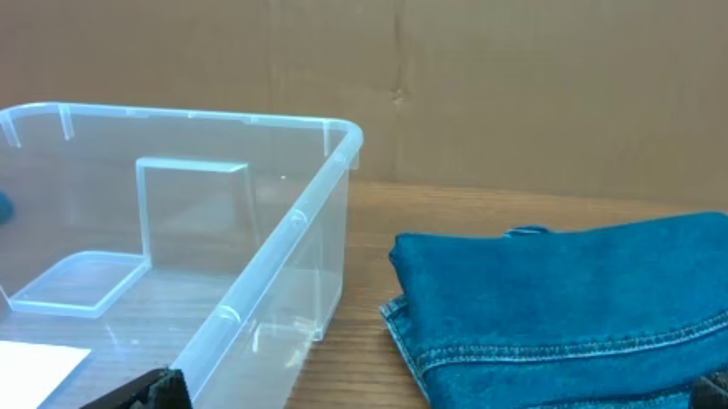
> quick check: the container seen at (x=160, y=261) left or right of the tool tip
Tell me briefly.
The container lies to the gripper's left.
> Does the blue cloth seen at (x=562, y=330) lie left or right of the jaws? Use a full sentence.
Relative to the gripper, the blue cloth seen at (x=562, y=330) is on the right.
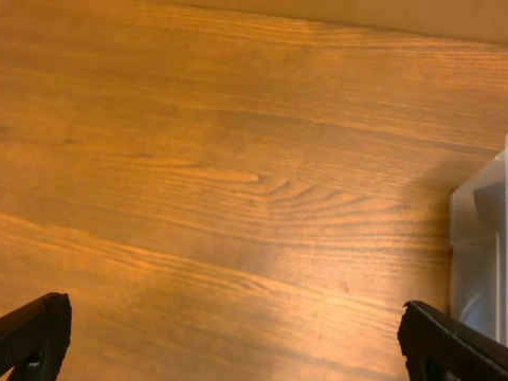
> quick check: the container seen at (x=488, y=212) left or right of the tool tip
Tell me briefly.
The container lies to the gripper's right.
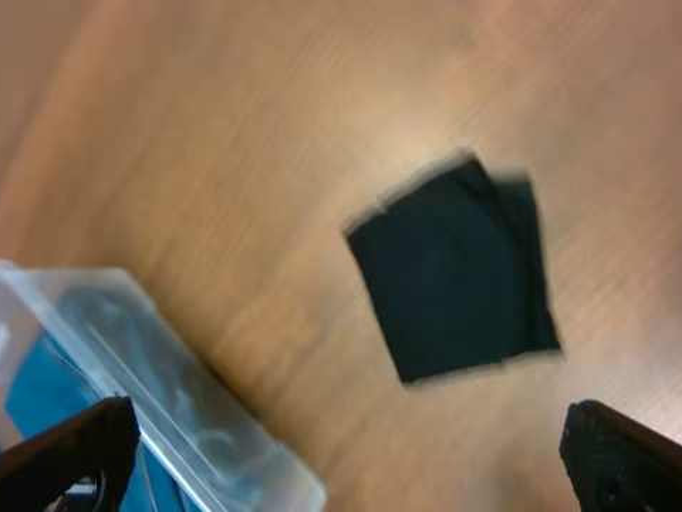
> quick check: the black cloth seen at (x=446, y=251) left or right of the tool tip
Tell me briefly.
The black cloth lies to the gripper's right.
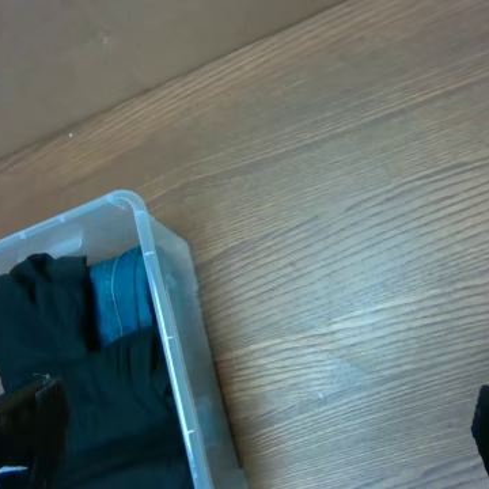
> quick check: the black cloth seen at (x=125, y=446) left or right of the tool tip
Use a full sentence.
The black cloth seen at (x=125, y=446) lies to the gripper's left.
